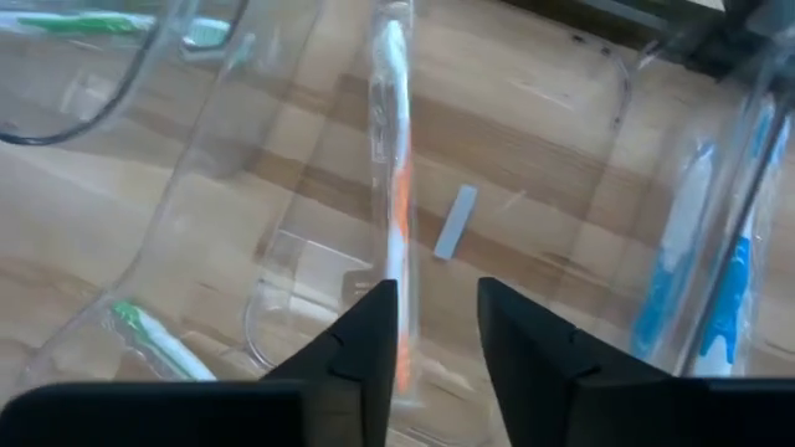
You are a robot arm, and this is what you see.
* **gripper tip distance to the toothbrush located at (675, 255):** 14.8 centimetres.
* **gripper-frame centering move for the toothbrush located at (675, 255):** 12.1 centimetres to the right; 2.8 centimetres down.
